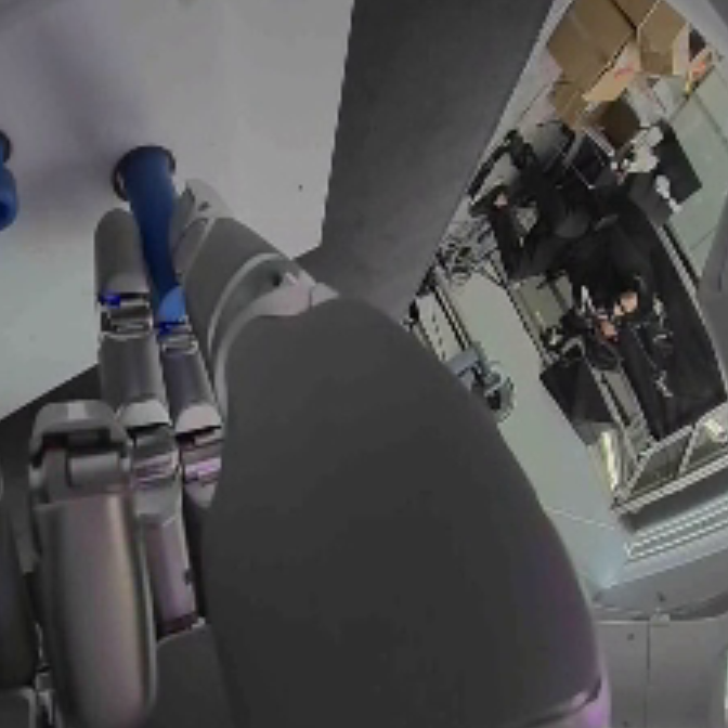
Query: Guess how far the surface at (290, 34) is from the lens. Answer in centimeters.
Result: 12.7 centimeters from the camera.
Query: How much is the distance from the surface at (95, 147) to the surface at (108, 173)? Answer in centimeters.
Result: approx 1.1 centimeters
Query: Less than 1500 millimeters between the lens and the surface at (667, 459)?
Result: no
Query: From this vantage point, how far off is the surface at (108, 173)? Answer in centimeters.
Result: I'd say 11.8 centimeters.
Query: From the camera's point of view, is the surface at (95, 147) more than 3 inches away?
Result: yes
